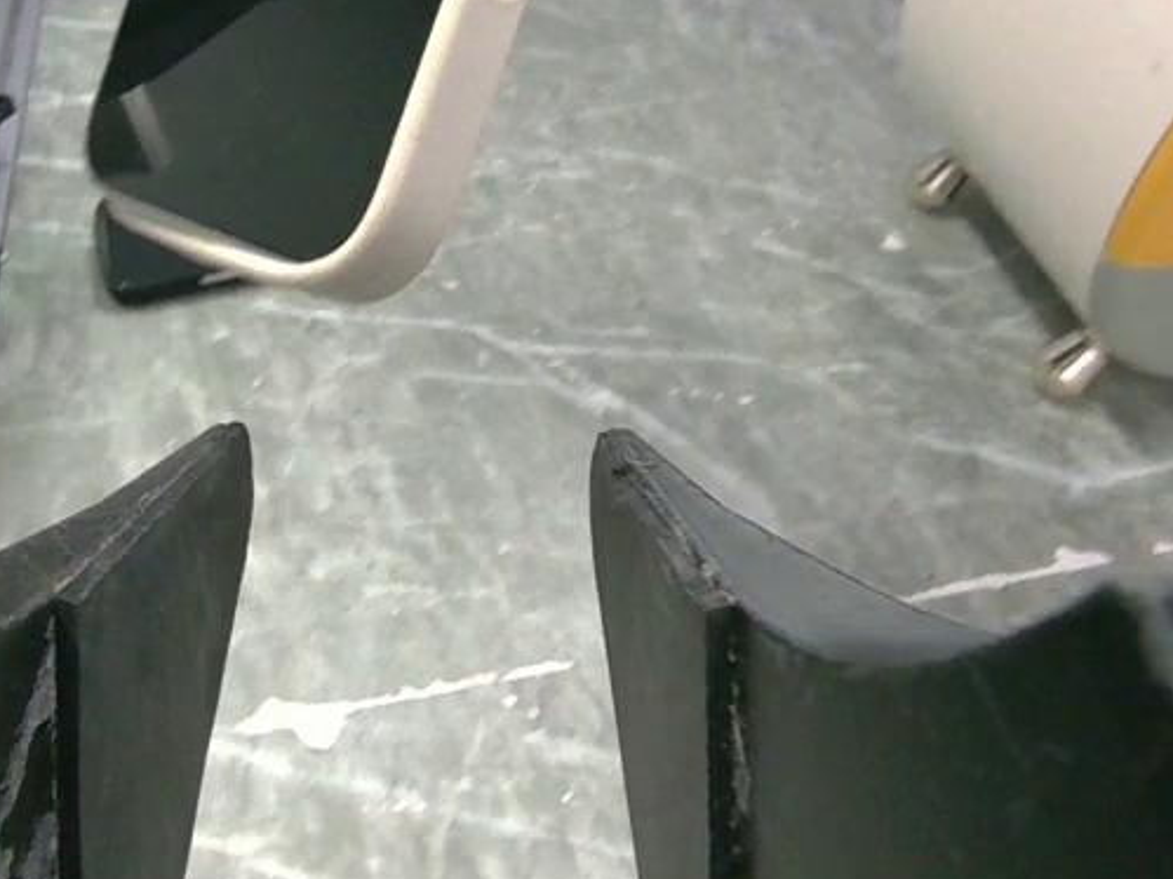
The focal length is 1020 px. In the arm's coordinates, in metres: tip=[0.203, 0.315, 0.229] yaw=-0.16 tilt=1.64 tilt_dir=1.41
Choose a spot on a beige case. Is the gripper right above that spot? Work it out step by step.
Beige case: pixel (381, 257)
Where the gripper would land: (421, 452)
Gap right in the picture ≈ -0.004 m
Gap up in the picture ≈ -0.003 m
Picture right, in the arm's axes = (cos(yaw), sin(yaw)) = (cos(-0.16), sin(-0.16)) = (0.987, -0.159)
Picture up, in the arm's axes = (-sin(yaw), cos(yaw)) = (0.159, 0.987)
Move = gap right × picture right + gap up × picture up = -0.004 × (0.987, -0.159) + (-0.003) × (0.159, 0.987) = (-0.004, -0.002) m
New position = tip + move = (0.203, 0.315) + (-0.004, -0.002) = (0.199, 0.313) m
Length of the move = √((-0.004)² + (-0.002)²) = 0.004 m
Lined up (within 0.02 m)? 0.004 < 0.02, so yes
